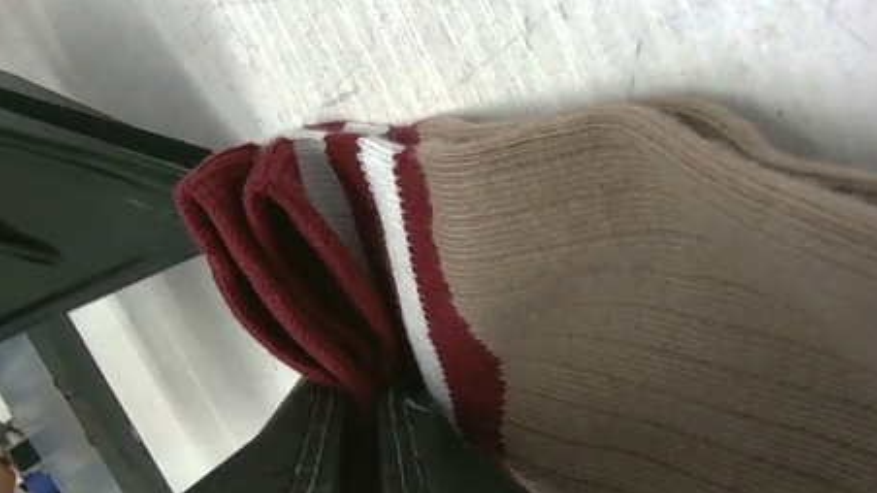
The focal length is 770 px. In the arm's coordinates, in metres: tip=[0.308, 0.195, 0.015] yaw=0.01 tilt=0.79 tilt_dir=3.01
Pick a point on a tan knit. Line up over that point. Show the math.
Tan knit: at (722, 321)
Spot straight below the gripper: (384, 345)
Offset right in the picture ≈ 0.056 m
Offset up in the picture ≈ 0.055 m
Picture right, in the arm's axes = (cos(yaw), sin(yaw)) = (cos(0.01), sin(0.01)) = (1.000, 0.010)
Picture up, in the arm's axes = (-sin(yaw), cos(yaw)) = (-0.010, 1.000)
Move = offset right * picture right + offset up * picture up = 0.056 * (1.000, 0.010) + 0.055 * (-0.010, 1.000) = (0.055, 0.056) m
Goal = tip + move = (0.308, 0.195) + (0.055, 0.056) = (0.363, 0.251) m
Distance to move = sqrt(0.055^2 + 0.056^2) = 0.078 m
Already lined up (within 0.02 m)? 0.078 >= 0.02, so no
